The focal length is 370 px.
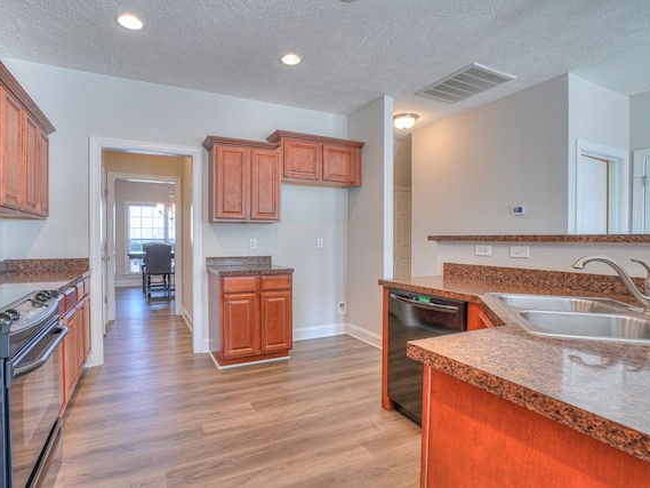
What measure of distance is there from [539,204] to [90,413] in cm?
412

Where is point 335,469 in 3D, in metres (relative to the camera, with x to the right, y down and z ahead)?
(0.05, 1.16, 1.89)

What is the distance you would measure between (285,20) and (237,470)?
2.78 m

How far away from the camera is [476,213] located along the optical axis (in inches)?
167

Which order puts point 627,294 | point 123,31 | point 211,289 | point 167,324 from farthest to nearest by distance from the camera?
point 167,324, point 211,289, point 123,31, point 627,294

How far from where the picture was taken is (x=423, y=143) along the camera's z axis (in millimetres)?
4961

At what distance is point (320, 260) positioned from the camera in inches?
173

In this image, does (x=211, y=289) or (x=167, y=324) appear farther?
(x=167, y=324)

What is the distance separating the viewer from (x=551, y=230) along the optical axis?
353 centimetres

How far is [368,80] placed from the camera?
11.5ft

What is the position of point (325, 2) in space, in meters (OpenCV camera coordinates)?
(0.00, -1.53, 2.34)

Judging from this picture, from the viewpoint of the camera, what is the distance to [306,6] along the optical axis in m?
2.37

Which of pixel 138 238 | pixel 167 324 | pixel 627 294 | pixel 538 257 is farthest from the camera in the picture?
pixel 138 238

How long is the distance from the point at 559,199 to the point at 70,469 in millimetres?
4129

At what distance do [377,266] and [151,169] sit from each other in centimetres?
382

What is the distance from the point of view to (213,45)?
281cm

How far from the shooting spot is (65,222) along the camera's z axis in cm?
320

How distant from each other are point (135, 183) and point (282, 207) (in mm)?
6255

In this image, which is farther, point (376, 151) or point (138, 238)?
point (138, 238)

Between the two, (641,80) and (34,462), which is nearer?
(34,462)

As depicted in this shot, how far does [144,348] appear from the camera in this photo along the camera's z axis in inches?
149

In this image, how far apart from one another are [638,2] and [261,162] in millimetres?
3011

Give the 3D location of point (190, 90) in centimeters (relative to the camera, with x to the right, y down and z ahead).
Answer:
(-136, -153, 364)
